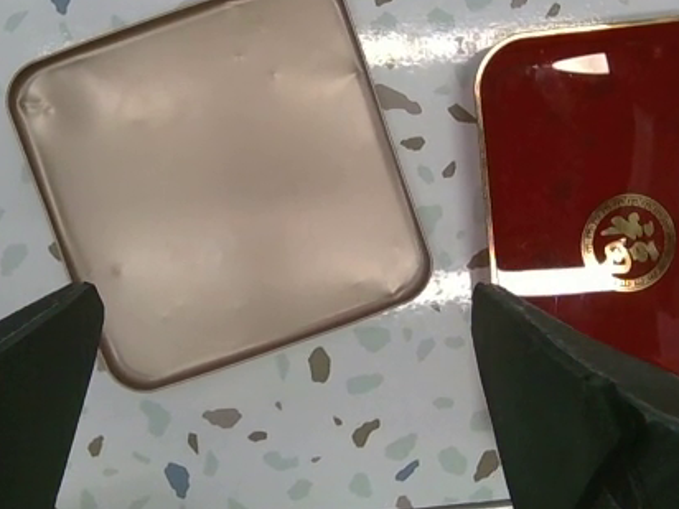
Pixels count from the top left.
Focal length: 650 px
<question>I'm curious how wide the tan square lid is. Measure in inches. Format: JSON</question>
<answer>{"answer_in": 7.3}</answer>
